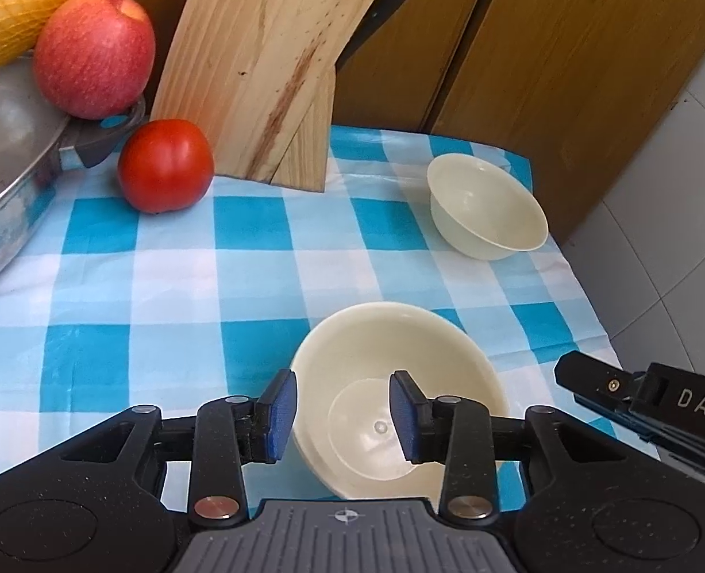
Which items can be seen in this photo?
The photo shows two bowls, a tomato, a reddish fruit resembling an apple, part of a yellow item, part of a metal vessel, pieces of wood, a tablecloth and a robotic gripper.
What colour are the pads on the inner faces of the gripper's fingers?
The pads on the gripper's fingers are blue.
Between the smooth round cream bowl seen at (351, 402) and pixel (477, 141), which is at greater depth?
pixel (477, 141)
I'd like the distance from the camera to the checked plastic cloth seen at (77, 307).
0.224 meters
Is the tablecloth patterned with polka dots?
No, the tablecloth has a checked pattern rather than polka dots.
